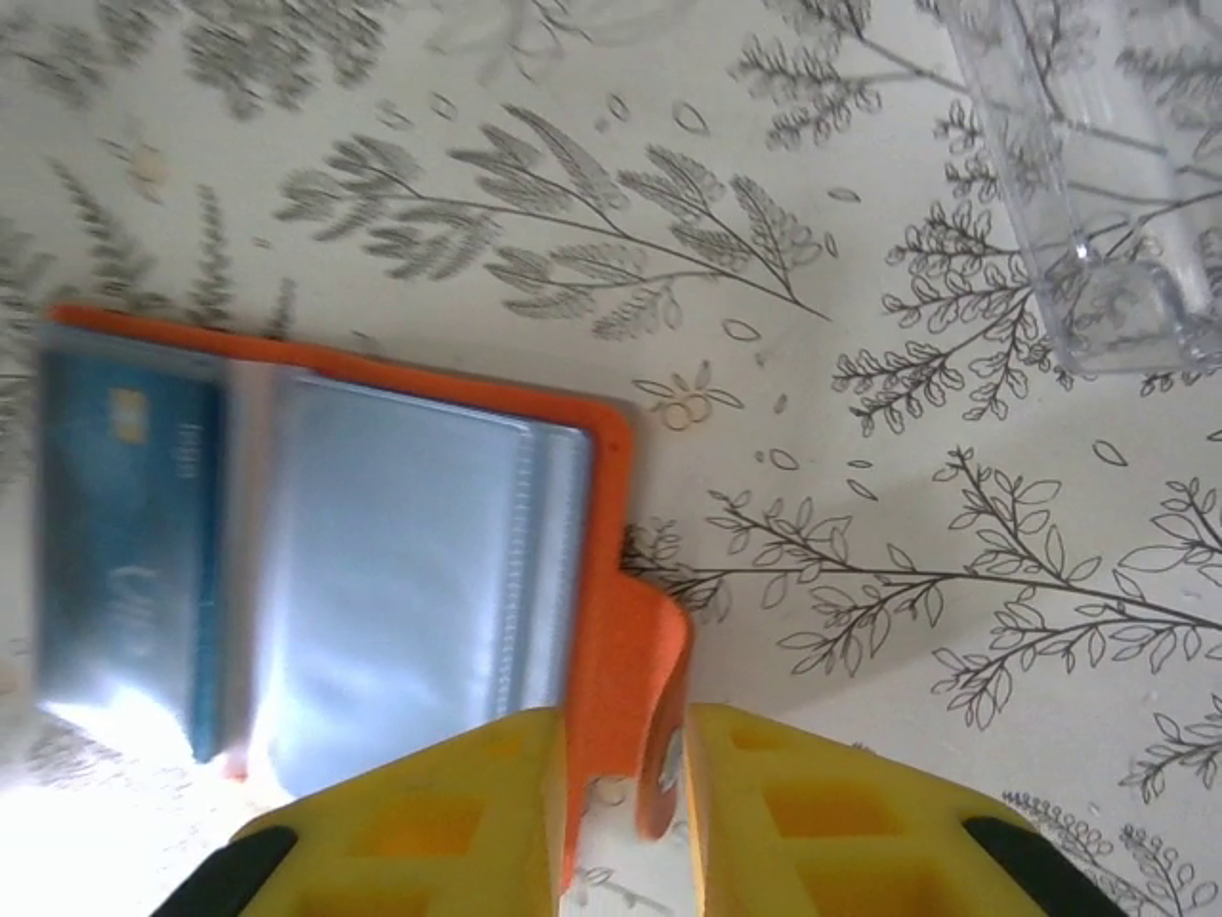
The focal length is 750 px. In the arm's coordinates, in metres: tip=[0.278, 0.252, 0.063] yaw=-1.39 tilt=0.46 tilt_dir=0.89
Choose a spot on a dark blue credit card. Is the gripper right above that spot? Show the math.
Dark blue credit card: pixel (128, 430)
Going straight down, the gripper lands at: (699, 628)
Gap right in the picture ≈ -0.121 m
Gap up in the picture ≈ 0.037 m
Picture right, in the arm's axes = (cos(yaw), sin(yaw)) = (cos(-1.39), sin(-1.39)) = (0.180, -0.984)
Picture up, in the arm's axes = (-sin(yaw), cos(yaw)) = (0.984, 0.180)
Move = gap right * picture right + gap up * picture up = -0.121 * (0.180, -0.984) + 0.037 * (0.984, 0.180) = (0.015, 0.126) m
Goal = tip + move = (0.278, 0.252) + (0.015, 0.126) = (0.293, 0.378) m
Distance to move = sqrt(0.015^2 + 0.126^2) = 0.127 m
Lined up (within 0.02 m)? 0.127 >= 0.02, so no
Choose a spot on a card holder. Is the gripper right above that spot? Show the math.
Card holder: pixel (621, 679)
Going straight down, the gripper lands at: (699, 628)
Gap right in the picture ≈ -0.015 m
Gap up in the picture ≈ -0.009 m
Picture right, in the arm's axes = (cos(yaw), sin(yaw)) = (cos(-1.39), sin(-1.39)) = (0.180, -0.984)
Picture up, in the arm's axes = (-sin(yaw), cos(yaw)) = (0.984, 0.180)
Move = gap right * picture right + gap up * picture up = -0.015 * (0.180, -0.984) + (-0.009) * (0.984, 0.180) = (-0.012, 0.013) m
Goal = tip + move = (0.278, 0.252) + (-0.012, 0.013) = (0.266, 0.265) m
Distance to move = sqrt((-0.012)^2 + 0.013^2) = 0.018 m
Lined up (within 0.02 m)? 0.018 < 0.02, so yes
